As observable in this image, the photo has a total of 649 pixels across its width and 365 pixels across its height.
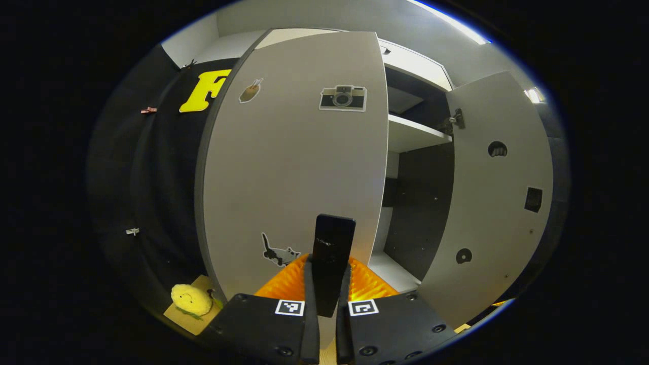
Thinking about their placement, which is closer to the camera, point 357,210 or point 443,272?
point 357,210

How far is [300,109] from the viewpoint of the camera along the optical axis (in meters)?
0.167

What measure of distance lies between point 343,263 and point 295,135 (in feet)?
0.488

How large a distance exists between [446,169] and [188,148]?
0.915m

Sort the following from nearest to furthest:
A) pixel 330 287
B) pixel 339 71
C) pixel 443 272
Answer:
pixel 330 287, pixel 339 71, pixel 443 272

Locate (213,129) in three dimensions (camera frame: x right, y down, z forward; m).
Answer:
(-0.175, -0.101, 0.200)

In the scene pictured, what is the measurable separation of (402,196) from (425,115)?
0.317m

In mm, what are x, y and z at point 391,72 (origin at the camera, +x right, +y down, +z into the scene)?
(161, -301, 271)

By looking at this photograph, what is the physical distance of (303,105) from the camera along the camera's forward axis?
16.7 centimetres

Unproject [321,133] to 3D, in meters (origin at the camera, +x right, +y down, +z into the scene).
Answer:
(-0.002, -0.060, 0.158)

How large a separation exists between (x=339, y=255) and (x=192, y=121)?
31.66 inches

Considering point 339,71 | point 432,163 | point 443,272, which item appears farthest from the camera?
point 432,163

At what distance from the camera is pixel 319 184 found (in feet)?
0.512

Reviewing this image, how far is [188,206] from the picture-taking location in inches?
20.64

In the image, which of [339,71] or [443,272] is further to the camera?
[443,272]

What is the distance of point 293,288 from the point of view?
84 mm

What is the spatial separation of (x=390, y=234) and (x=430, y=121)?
469 mm

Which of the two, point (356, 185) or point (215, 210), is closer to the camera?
point (356, 185)

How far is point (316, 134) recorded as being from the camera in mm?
160

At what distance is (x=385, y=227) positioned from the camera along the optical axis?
1.888 feet

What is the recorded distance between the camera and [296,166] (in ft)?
0.535

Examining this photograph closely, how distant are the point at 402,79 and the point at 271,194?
0.418m

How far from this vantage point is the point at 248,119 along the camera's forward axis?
186mm
